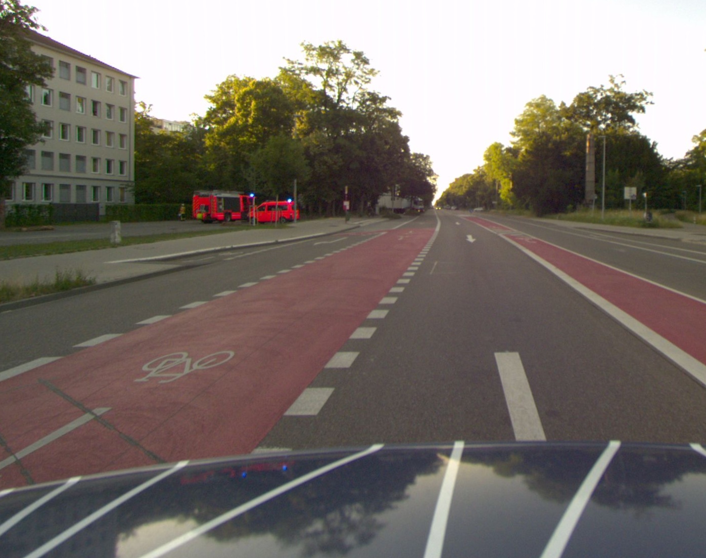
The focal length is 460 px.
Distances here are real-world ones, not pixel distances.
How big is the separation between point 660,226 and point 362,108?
131ft

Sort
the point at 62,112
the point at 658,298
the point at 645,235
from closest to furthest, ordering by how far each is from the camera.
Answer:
the point at 658,298, the point at 645,235, the point at 62,112

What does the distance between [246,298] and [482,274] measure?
516 cm

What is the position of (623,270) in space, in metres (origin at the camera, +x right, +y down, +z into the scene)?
(7.09, -0.12, 10.93)

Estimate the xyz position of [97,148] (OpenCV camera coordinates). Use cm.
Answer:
(-2778, -1507, 5850)

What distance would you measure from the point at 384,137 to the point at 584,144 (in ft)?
116

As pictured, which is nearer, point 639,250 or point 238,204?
point 639,250

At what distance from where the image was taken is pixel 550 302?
7.53m

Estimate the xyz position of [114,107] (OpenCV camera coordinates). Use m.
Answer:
(-27.16, -20.53, 59.96)

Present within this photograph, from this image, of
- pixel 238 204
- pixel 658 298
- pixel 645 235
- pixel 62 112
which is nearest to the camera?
pixel 658 298

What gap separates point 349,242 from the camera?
22.4 metres

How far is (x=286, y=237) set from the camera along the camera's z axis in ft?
85.1

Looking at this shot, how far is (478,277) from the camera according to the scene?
1040cm

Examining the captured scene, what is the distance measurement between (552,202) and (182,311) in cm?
7402

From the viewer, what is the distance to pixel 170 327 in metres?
7.68

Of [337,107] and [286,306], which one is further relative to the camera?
[337,107]

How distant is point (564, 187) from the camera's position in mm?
57389

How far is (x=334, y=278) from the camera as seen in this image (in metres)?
11.4

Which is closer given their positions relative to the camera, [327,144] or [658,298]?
[658,298]

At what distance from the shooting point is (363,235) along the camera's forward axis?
26959mm

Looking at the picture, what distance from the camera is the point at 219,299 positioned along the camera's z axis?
32.2 feet

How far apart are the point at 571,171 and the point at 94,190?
192 feet

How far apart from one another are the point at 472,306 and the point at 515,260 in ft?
21.4
